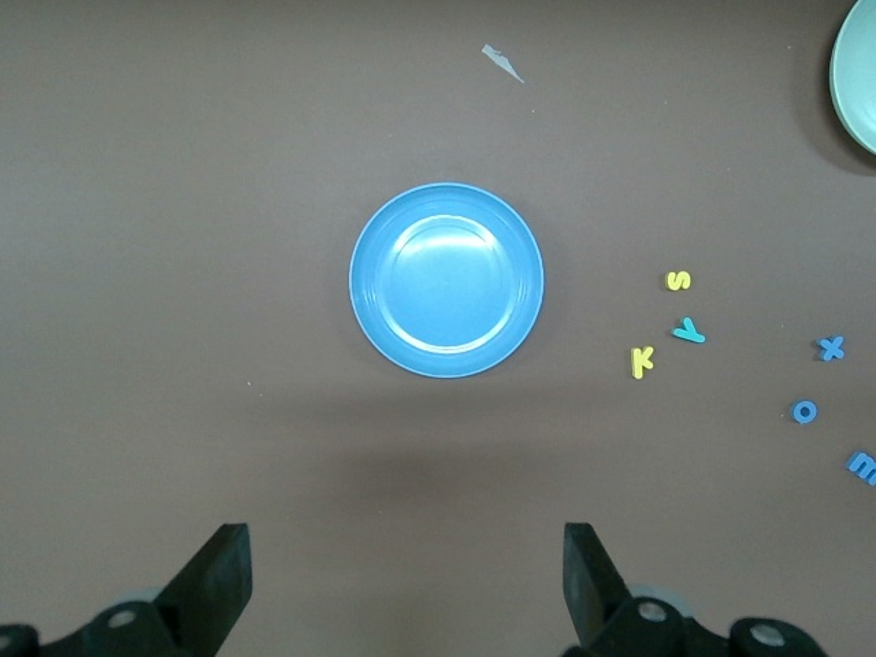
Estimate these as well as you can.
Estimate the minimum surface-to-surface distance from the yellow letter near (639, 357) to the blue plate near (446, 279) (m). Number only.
0.115
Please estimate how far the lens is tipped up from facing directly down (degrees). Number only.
5
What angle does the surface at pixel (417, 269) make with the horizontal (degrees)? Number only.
3
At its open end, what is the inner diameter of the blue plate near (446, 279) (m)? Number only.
0.183
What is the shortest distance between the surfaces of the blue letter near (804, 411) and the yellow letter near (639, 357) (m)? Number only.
0.161
